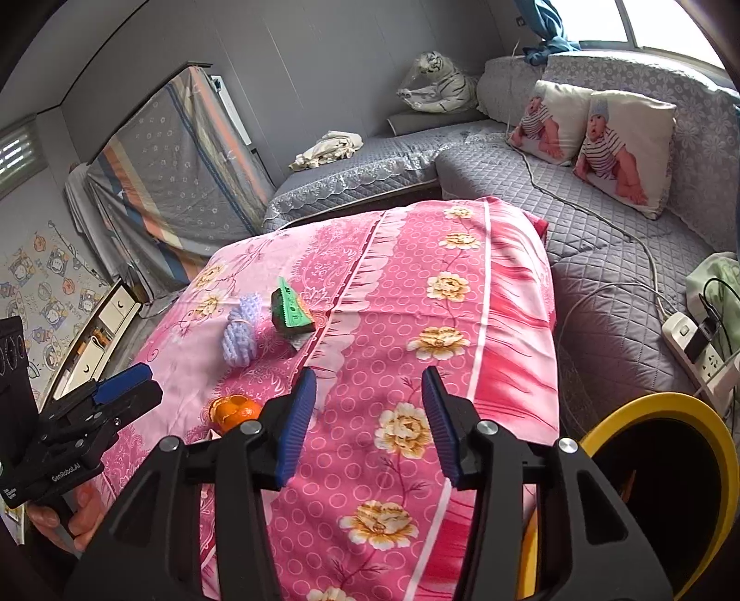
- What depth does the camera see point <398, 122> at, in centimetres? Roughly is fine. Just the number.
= 176
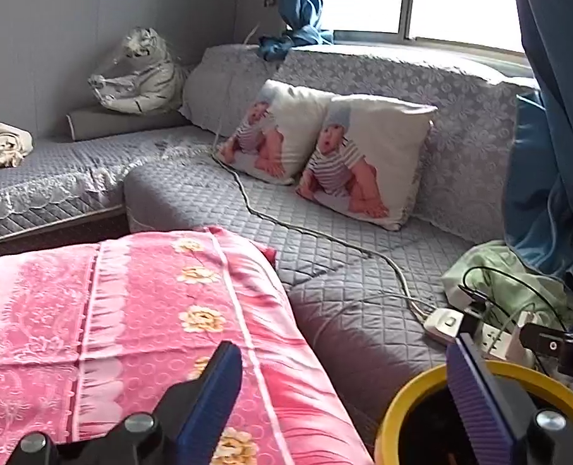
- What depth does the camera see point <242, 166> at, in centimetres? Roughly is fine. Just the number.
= 139
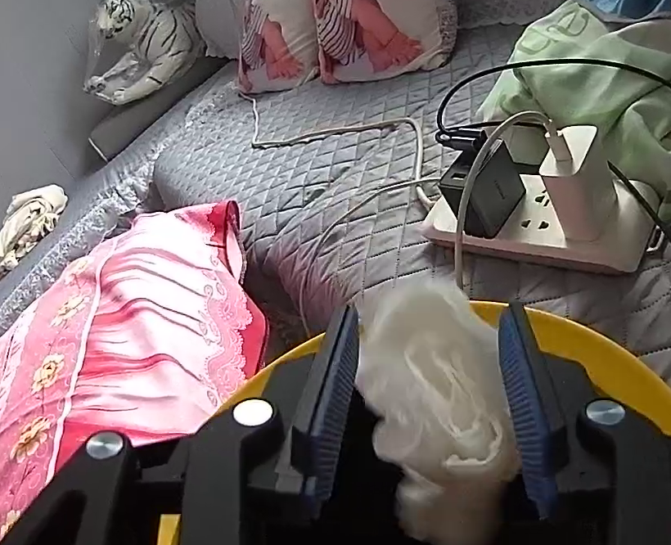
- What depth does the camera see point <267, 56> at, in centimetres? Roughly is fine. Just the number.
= 117
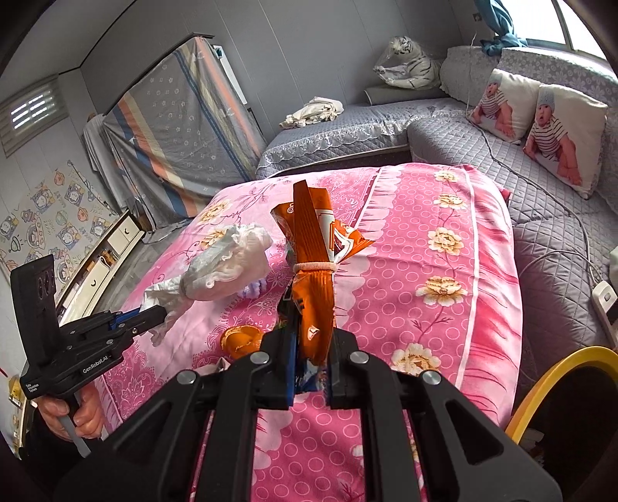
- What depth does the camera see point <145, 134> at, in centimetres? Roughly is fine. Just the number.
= 174
